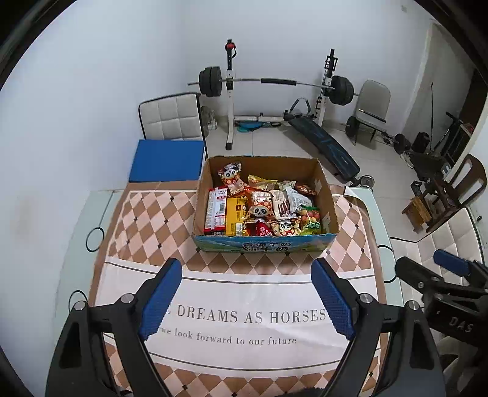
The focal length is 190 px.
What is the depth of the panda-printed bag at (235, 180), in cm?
57.0
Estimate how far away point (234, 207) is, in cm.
49.6
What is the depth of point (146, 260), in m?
0.453
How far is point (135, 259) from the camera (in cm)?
45.3
